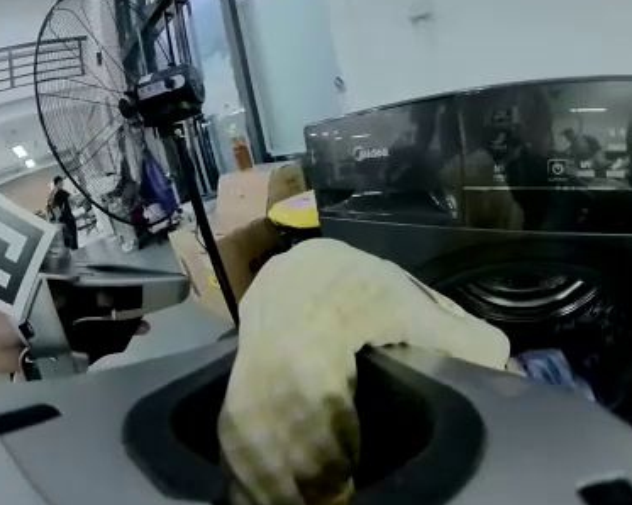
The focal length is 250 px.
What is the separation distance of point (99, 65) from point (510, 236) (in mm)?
5277

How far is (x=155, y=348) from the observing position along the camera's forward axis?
1.215 metres

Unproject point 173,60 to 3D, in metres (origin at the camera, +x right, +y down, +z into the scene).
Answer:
(-1.474, -1.929, 1.955)

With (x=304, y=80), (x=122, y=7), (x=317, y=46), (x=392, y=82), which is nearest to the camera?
(x=392, y=82)

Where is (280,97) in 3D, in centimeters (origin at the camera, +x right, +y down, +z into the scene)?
(-24.5, -106.9, 156.1)

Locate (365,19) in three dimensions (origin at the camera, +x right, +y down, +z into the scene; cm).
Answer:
(20.7, -91.4, 76.0)

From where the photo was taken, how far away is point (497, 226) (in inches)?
8.83

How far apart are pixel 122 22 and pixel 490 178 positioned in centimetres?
499.3

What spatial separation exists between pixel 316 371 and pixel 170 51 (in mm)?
3184

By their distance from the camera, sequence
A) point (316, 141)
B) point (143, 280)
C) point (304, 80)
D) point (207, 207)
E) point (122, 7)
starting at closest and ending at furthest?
point (143, 280)
point (316, 141)
point (304, 80)
point (207, 207)
point (122, 7)

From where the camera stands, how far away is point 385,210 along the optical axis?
304 millimetres

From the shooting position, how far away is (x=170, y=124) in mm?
654

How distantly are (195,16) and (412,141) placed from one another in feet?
8.964

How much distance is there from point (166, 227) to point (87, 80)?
317.5 cm

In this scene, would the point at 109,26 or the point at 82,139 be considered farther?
the point at 82,139

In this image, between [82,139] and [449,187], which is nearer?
[449,187]

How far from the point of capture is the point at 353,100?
3.191 ft

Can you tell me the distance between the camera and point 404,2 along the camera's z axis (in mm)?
650

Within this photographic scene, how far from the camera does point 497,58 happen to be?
60.0 centimetres

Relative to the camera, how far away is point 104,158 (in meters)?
3.730

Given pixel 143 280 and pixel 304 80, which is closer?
pixel 143 280

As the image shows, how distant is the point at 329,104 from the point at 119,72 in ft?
12.382

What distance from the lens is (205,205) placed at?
1.610 meters
